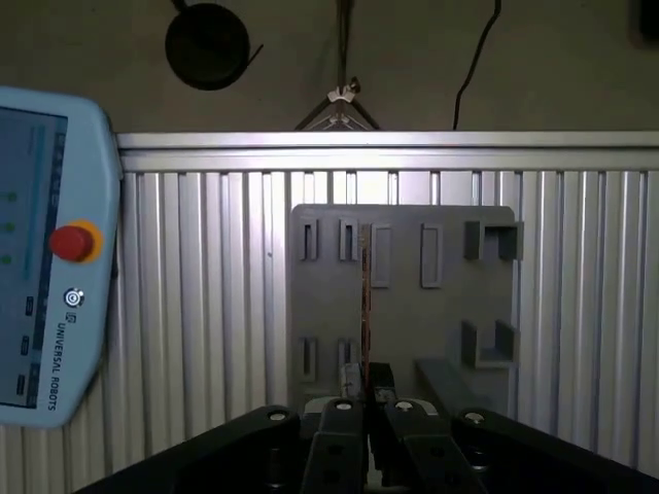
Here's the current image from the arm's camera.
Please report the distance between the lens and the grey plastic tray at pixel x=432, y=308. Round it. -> 38 centimetres
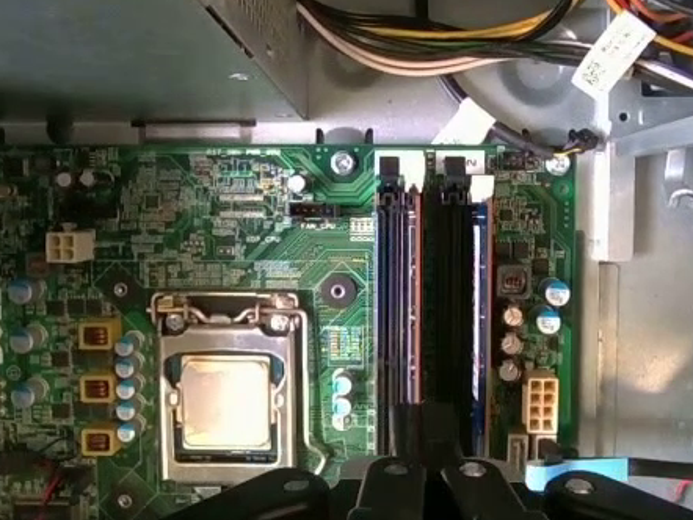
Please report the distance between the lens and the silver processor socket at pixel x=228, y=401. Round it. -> 21 centimetres
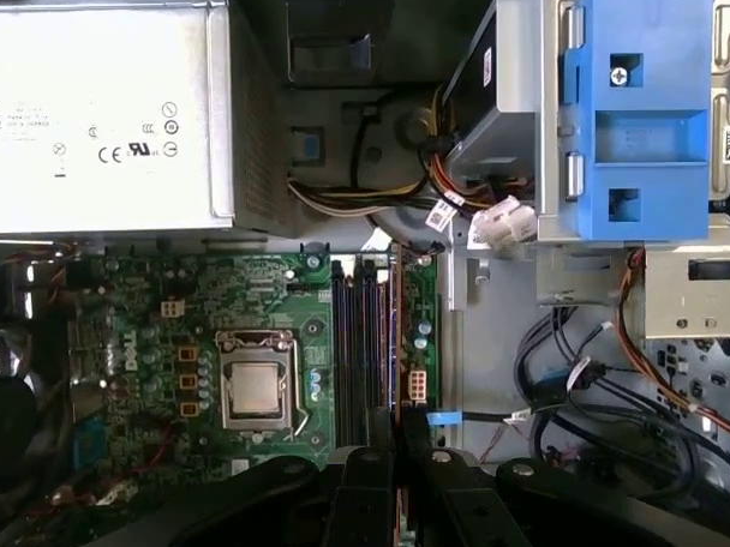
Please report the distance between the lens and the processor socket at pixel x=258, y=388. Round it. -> 31 centimetres
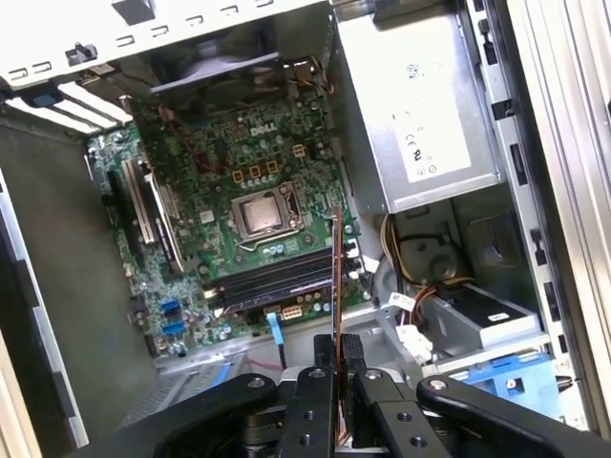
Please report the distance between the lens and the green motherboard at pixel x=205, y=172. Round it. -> 39 centimetres
